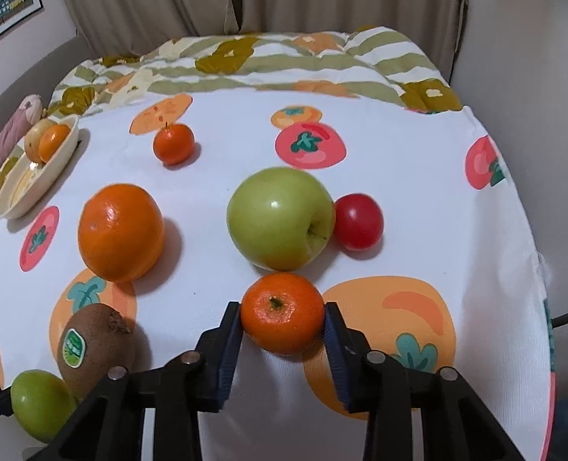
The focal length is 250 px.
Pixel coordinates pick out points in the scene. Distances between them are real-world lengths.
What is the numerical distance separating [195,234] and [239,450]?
0.134m

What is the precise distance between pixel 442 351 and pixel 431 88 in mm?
718

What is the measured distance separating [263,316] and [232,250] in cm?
6.0

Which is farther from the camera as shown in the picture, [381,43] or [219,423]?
[381,43]

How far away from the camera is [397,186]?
170 millimetres

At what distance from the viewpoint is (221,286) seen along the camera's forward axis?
0.457ft

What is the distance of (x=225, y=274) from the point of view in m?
0.143

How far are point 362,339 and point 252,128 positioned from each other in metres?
0.196

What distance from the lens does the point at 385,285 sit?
13.2 cm

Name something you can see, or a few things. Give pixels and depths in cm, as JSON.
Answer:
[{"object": "green apple", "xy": [279, 218], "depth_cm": 10.8}, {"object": "small mandarin", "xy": [282, 319], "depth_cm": 10.0}]

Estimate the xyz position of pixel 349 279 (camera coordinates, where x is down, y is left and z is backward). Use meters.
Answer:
(0.027, -0.037, -0.136)

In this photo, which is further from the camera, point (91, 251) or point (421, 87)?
point (421, 87)

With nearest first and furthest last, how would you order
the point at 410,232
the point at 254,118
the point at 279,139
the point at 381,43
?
the point at 410,232
the point at 279,139
the point at 254,118
the point at 381,43

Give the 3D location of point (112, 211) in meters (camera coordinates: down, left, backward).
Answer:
(-0.012, 0.094, -0.115)

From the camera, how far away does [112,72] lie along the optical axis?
869 millimetres

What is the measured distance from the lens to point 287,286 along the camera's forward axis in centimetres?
10.9

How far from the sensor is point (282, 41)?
664 mm

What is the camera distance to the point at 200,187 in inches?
7.14
